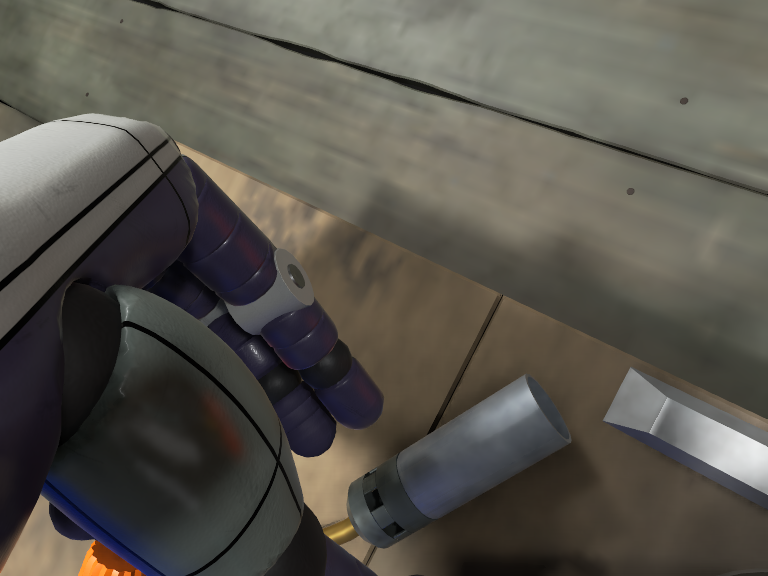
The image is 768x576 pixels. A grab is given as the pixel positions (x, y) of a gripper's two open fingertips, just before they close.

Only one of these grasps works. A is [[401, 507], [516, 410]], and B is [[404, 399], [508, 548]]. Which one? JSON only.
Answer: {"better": "B", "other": "too_narrow"}

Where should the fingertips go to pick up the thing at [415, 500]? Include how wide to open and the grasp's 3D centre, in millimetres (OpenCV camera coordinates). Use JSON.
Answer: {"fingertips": [[425, 399], [497, 537]], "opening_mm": 44, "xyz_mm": [22, 52, 190]}

